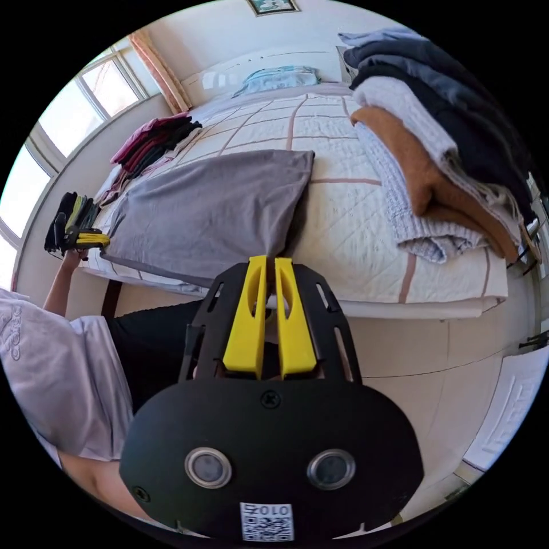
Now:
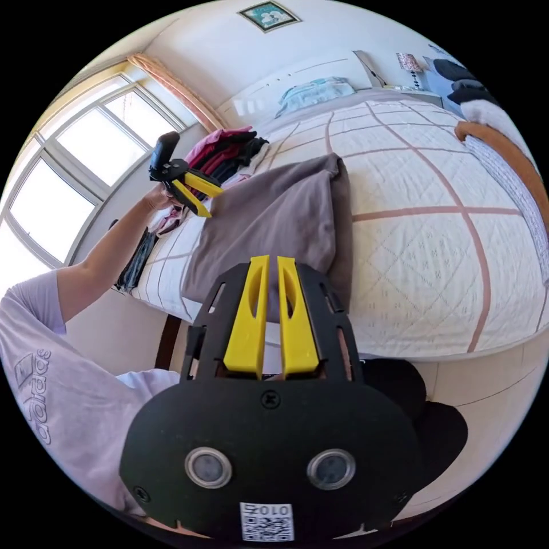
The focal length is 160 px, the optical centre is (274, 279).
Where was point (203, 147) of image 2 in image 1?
[139, 134]
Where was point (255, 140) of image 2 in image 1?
[186, 126]
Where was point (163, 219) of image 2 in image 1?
[105, 192]
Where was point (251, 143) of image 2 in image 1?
[180, 129]
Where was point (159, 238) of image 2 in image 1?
[101, 209]
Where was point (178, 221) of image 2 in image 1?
[117, 193]
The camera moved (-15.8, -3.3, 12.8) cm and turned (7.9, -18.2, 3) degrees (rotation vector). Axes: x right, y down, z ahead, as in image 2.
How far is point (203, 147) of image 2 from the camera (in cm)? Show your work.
Same point in image 1: (139, 134)
Lens distortion: too large to triangulate
Depth by eye ≈ 35.1 cm
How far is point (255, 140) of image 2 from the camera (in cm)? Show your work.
Same point in image 1: (186, 126)
Lens distortion: too large to triangulate
Depth by eye ≈ 44.4 cm
